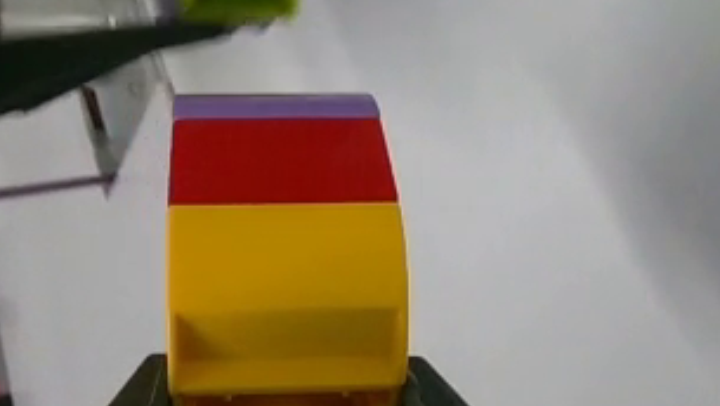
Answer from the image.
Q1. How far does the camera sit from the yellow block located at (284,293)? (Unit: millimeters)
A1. 121 mm

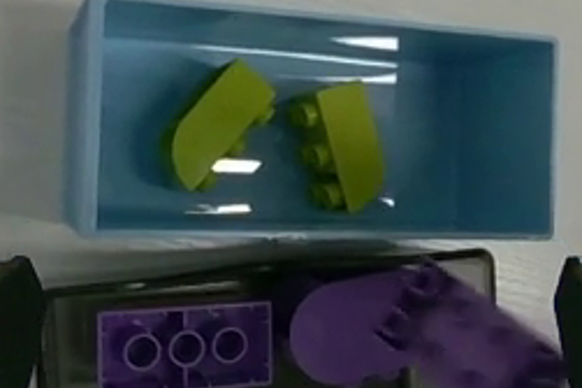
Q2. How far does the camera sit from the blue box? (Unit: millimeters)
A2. 386 mm

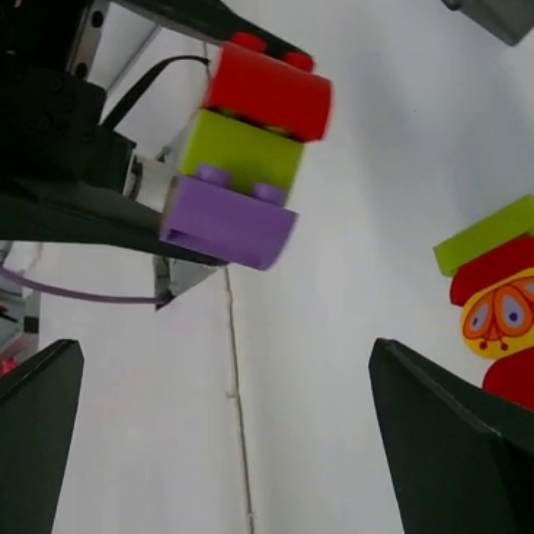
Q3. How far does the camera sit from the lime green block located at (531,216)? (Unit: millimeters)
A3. 298 mm

